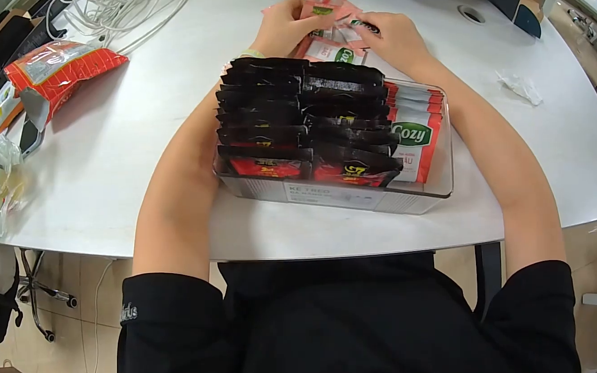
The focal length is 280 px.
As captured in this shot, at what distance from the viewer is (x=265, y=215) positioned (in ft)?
0.91

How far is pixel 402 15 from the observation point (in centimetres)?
29.3

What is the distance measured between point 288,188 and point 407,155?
121 mm

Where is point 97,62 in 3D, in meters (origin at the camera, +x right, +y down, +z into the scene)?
(-0.330, -0.213, 0.335)

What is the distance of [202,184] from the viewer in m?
0.24

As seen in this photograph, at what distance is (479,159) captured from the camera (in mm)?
272

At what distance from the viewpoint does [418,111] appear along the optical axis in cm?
23.8

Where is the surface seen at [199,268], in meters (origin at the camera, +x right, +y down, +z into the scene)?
(-0.084, 0.069, 0.216)

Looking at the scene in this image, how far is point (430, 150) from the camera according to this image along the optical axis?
25.6cm

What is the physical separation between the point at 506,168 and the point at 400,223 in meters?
0.14

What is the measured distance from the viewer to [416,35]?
0.30 meters

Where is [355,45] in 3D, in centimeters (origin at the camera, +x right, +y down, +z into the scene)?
(8.1, -20.1, 35.1)

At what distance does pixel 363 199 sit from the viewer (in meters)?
0.24

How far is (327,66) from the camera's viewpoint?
0.22 metres

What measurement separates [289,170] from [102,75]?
0.42 m
